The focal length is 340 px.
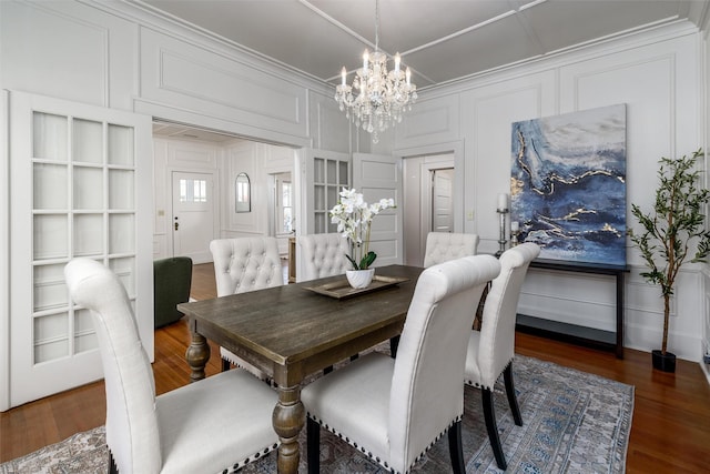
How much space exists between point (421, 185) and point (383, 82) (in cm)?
443

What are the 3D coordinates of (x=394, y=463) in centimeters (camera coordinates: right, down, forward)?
(13, 75, 114)

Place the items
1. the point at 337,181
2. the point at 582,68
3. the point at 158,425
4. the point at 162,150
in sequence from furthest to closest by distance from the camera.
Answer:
the point at 162,150 > the point at 337,181 > the point at 582,68 > the point at 158,425

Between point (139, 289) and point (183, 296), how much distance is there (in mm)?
1099

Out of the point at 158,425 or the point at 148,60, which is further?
the point at 148,60

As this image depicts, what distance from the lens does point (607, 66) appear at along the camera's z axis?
10.6 ft

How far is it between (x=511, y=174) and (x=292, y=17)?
8.67 feet

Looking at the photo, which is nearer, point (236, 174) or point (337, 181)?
point (337, 181)

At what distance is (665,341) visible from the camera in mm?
2730

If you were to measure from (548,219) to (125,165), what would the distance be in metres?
3.83

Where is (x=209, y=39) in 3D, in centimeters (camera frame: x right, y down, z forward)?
(-131, -177, 309)

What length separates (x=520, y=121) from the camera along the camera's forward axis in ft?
12.1

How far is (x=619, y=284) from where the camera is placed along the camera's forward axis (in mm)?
2887

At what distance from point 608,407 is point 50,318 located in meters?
3.68

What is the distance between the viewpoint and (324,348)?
4.06 ft

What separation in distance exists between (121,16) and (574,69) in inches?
157

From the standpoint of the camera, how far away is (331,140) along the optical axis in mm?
4367

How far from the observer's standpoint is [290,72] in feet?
12.5

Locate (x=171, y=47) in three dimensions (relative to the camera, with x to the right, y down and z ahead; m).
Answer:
(-1.53, -1.58, 2.87)

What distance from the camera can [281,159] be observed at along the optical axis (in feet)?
22.9

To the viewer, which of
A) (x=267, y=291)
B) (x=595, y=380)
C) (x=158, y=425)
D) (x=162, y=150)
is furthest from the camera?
(x=162, y=150)

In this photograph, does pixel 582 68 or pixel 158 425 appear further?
pixel 582 68

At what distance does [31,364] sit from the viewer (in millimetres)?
2225
